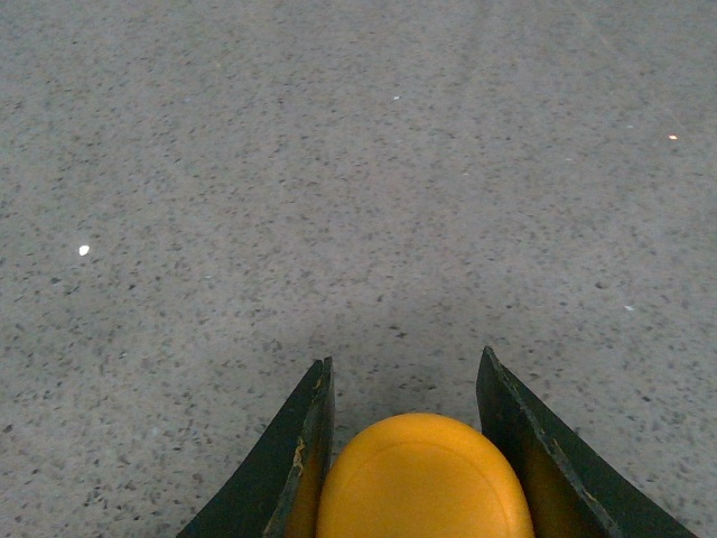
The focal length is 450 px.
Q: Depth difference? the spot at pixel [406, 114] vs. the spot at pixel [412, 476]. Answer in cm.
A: 16.7
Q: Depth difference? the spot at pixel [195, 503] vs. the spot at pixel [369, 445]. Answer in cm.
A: 6.1
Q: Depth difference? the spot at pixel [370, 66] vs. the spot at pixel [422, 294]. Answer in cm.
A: 7.8
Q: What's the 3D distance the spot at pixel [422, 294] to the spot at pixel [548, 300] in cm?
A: 5.3
